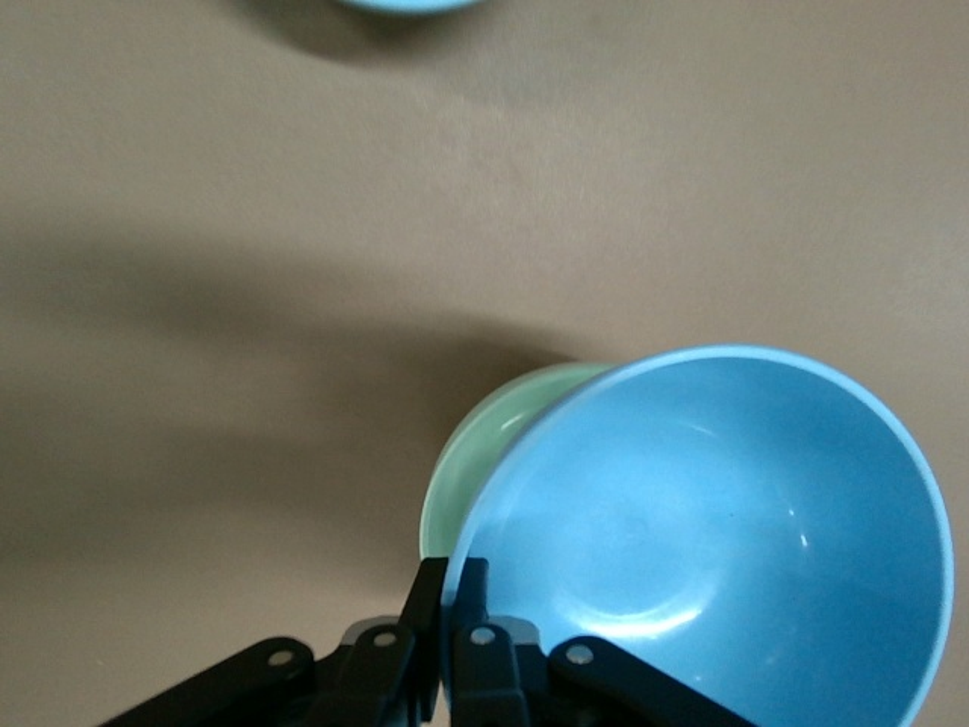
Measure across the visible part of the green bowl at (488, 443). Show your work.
True size ≈ 8.0 cm
Edges: (419, 530), (563, 363)
Size in pixels = sqrt((563 - 419)^2 + (530 - 363)^2) = 221 px
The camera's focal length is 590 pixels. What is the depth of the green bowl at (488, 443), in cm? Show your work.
Distance = focal length * true size / size in pixels = 590 * 8.0 / 221 = 21.4 cm
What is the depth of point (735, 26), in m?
0.25
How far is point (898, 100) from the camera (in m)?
0.27
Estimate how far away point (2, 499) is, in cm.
24.2
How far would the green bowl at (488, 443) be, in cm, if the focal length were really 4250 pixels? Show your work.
Distance = focal length * true size / size in pixels = 4250 * 8.0 / 221 = 153.8 cm
